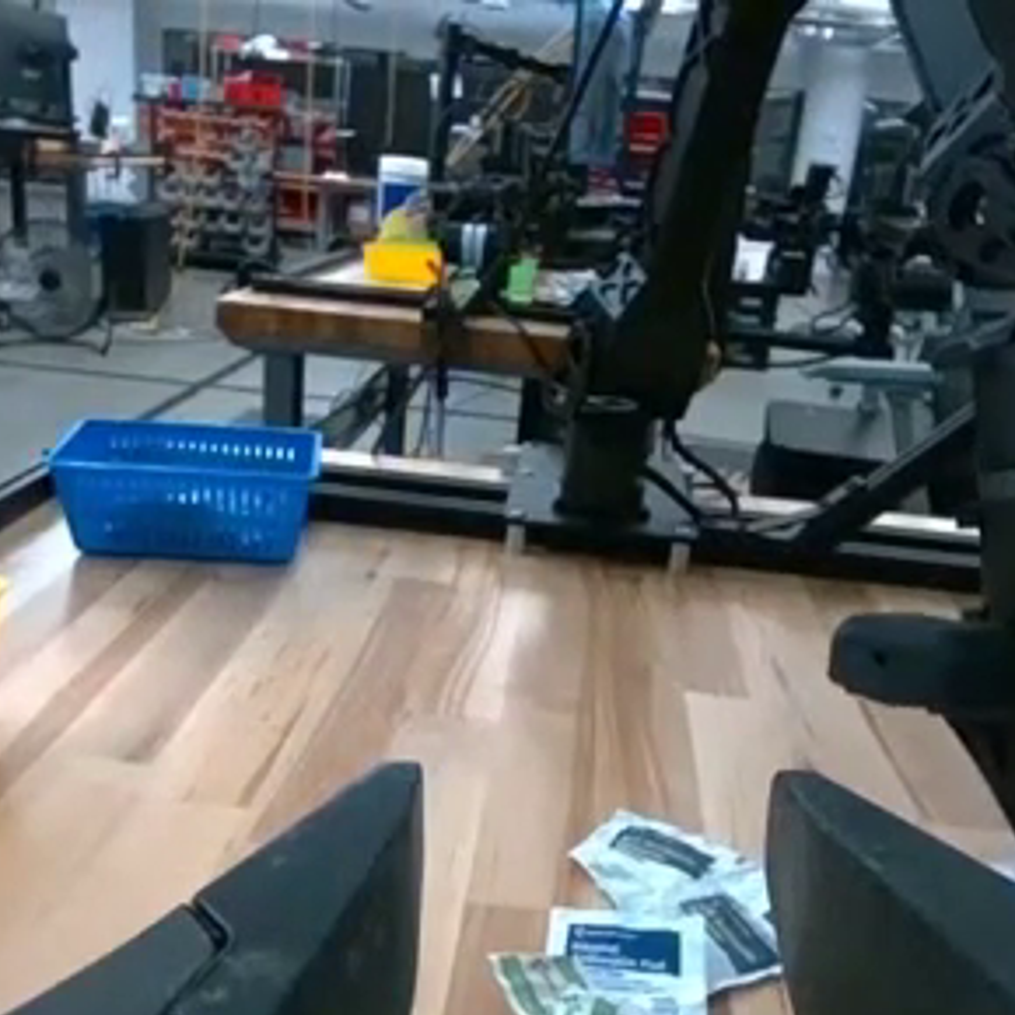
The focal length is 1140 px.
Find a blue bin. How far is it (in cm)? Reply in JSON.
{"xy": [190, 491], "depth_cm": 65.9}
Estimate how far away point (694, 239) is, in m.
0.651
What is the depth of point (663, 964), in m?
0.368
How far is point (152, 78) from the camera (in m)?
3.901
